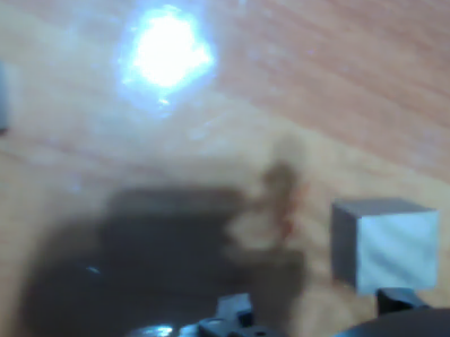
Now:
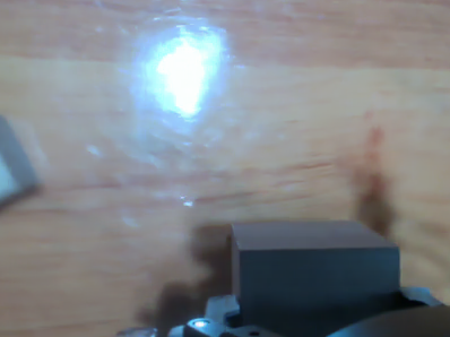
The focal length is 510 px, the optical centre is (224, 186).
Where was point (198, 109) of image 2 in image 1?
[169, 113]
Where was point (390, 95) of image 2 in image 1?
[328, 160]
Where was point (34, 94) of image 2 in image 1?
[30, 48]
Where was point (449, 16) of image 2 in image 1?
[396, 114]
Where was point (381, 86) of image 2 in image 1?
[324, 150]
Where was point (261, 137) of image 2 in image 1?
[213, 156]
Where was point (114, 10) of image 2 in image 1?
[127, 3]
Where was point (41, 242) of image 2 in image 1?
out of view
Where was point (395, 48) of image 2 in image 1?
[345, 124]
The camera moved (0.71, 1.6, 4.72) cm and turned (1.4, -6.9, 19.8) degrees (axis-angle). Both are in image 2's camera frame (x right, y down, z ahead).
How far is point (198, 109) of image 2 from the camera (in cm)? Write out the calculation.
In image 1: (169, 113)
Lens distortion: small
Corrected for the turn = (169, 113) rotated by (-1.4, 6.9, -19.8) degrees = (210, 138)
Disparity in y = 138 - 109 = 29 px
Pixels from centre = 138 - 186 = -48 px
Depth = (focal length × move down - pixels from centre × move ahead) / disparity = (510 × 1.6 - (-48) × 4.72) / 29 = (816 - (-226.56)) / 29 = 1042.56 / 29 = 36.0 cm
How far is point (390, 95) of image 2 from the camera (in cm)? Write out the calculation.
In image 1: (328, 160)
Lens distortion: small
Corrected for the turn = (328, 160) rotated by (-1.4, 6.9, -19.8) degrees = (379, 126)
Disparity in y = 126 - 95 = 31 px
Pixels from centre = 126 - 186 = -60 px
Depth = (focal length × move down - pixels from centre × move ahead) / disparity = (510 × 1.6 - (-60) × 4.72) / 31 = (816 - (-283.2)) / 31 = 1099.2 / 31 = 35.5 cm
